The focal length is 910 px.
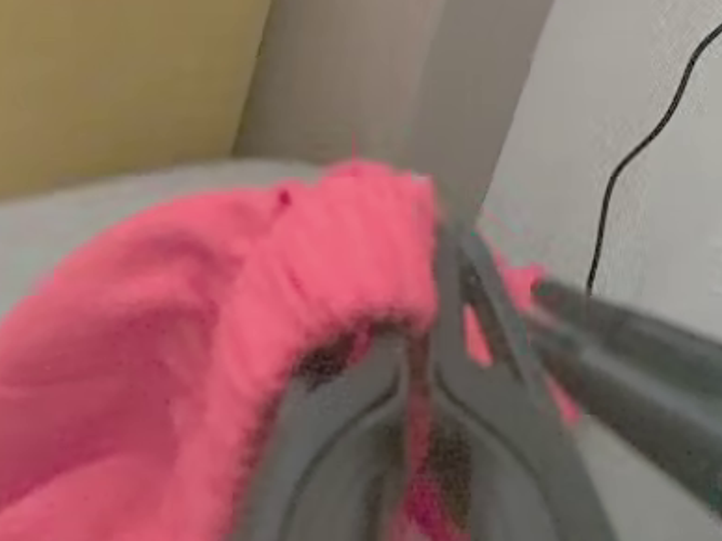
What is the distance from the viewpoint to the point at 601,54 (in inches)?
37.29

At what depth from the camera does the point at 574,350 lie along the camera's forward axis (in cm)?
29.1

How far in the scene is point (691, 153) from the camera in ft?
3.052

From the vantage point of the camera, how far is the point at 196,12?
2.411 ft

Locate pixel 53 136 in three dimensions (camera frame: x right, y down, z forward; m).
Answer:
(-0.229, -0.101, 0.682)

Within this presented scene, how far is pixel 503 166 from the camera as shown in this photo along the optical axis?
1036 millimetres

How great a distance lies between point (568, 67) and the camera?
0.970 metres

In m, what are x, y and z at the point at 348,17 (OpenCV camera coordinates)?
(-0.011, -0.230, 0.808)

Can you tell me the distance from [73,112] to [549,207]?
1.792 ft

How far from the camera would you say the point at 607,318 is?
0.291 m

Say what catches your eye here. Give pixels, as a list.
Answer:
- red cloth (4, 540)

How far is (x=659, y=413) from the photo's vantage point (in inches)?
10.78

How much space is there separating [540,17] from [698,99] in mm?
186

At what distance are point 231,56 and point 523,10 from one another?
304mm
